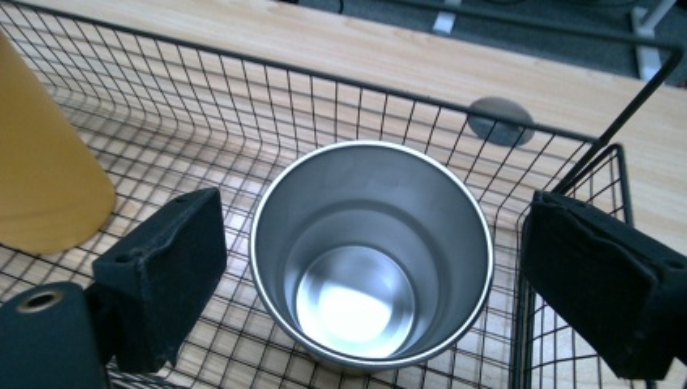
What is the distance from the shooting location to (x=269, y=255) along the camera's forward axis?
0.131 meters

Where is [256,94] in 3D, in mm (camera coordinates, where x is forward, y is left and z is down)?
(268, 65, -77)

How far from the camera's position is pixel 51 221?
173mm

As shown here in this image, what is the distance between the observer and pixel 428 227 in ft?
0.504

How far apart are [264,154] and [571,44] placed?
1525 millimetres

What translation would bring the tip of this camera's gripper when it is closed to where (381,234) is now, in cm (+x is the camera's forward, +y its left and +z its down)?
(6.9, -1.1, 1.2)

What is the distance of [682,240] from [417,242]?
0.575ft

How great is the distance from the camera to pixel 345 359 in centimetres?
9.5

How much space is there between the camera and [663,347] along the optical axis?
0.203 feet

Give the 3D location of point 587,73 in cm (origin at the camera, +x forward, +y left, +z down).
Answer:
(28.8, -20.3, -10.1)

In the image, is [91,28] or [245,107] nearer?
[245,107]

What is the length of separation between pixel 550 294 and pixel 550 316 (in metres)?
0.127

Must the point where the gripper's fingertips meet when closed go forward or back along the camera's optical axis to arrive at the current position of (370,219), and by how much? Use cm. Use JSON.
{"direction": "forward", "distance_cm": 6.2}

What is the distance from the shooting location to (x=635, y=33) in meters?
1.335

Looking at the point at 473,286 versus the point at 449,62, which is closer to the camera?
the point at 473,286

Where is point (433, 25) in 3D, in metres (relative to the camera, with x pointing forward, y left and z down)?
(1.409, -0.368, -0.686)

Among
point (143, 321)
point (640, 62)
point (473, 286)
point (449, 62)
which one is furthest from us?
point (640, 62)

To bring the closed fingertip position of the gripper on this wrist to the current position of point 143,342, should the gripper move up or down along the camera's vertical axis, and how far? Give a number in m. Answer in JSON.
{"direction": "down", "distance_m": 0.018}

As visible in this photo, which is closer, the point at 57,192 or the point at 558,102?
the point at 57,192

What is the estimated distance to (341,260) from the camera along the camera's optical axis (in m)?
0.195

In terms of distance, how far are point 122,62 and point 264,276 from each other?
265 mm

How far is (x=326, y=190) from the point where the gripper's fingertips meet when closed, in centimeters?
4.3

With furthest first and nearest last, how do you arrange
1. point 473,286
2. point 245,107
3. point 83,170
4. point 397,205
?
1. point 245,107
2. point 83,170
3. point 397,205
4. point 473,286

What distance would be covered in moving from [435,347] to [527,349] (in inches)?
4.26

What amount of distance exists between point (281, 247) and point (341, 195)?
0.035 metres

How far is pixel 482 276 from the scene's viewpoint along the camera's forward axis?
0.112 meters

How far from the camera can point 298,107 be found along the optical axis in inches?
10.31
